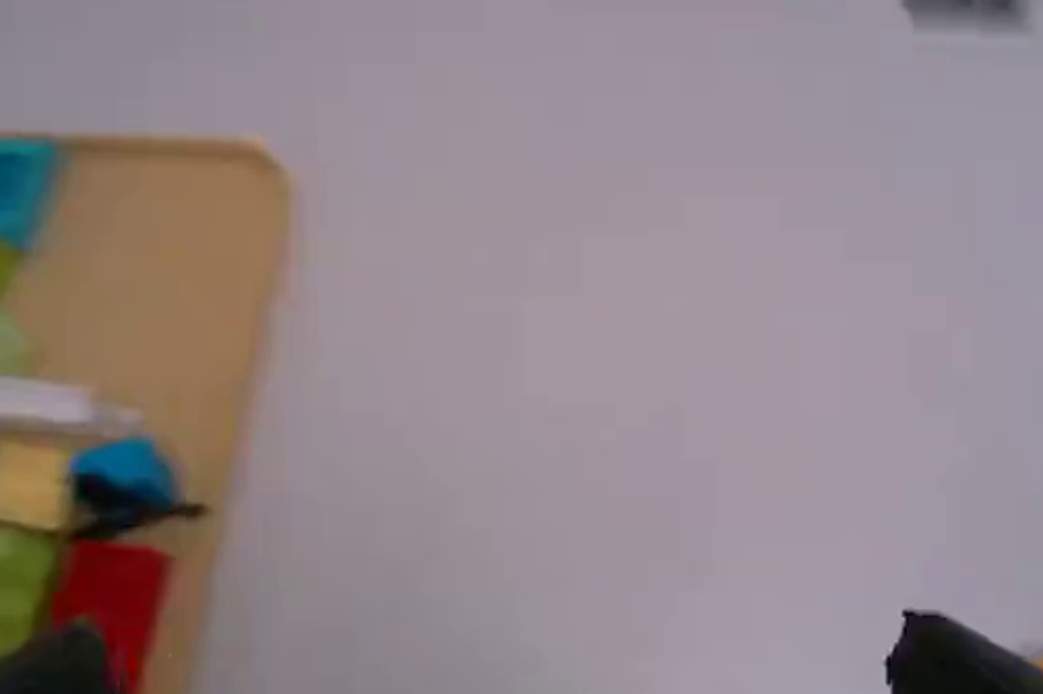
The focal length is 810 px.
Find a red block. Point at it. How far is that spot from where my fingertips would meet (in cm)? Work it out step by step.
Where the fingertips would meet: pixel (505, 662), depth: about 9.5 cm
Red block: pixel (108, 608), depth: about 30.9 cm
Ahead = object depth - fingertip depth = 30.9 - 9.5 = 21.4 cm
Right of the fingertips: about -15.2 cm
Down from the fingertips: about 5.8 cm
Straight-line distance = sqrt(ahead^2 + right^2 + down^2) = sqrt(21.4^2 + (-15.2)^2 + 5.8^2) = 26.9 cm
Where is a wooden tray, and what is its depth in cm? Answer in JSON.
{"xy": [209, 261], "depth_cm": 39.3}
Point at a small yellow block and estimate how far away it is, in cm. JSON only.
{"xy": [25, 482], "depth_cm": 33.3}
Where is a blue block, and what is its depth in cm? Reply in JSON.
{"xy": [9, 184], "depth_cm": 39.3}
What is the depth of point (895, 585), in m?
0.325
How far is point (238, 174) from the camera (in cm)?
41.2
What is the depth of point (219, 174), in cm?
41.3
